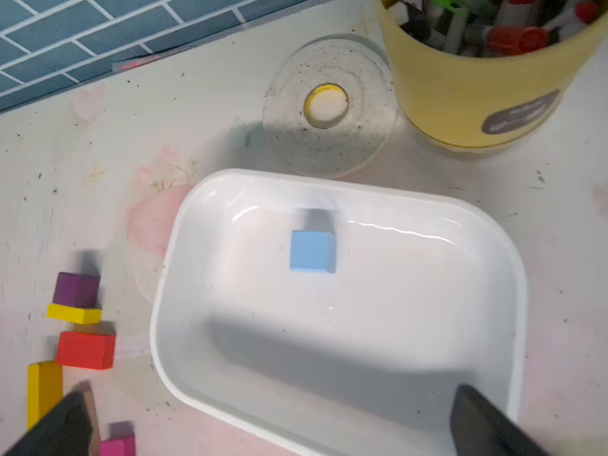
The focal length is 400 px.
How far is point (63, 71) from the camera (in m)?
0.519
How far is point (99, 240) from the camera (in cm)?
44.3
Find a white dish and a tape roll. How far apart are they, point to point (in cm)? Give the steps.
White dish: at (332, 362), depth ≈ 31.6 cm
Tape roll: at (335, 67), depth ≈ 37.6 cm
Difference across the image ≈ 23.3 cm
Depth difference = 37.6 - 31.6 = 6.0 cm
Straight-line distance = √(difference across the image² + depth difference²) = √(23.3² + 6.0²) = 24.1 cm
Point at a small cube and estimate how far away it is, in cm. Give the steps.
Position in the image: (312, 244)
Edge pixels: (291, 250), (335, 252)
Apparent span = √((335 - 291)² + (252 - 250)²) = 44 px
Actual span ≈ 3.4 cm
Distance from the camera = focal length × actual span / apparent span = 400 × 3.4 / 44 = 30.9 cm
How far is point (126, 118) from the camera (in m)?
0.474
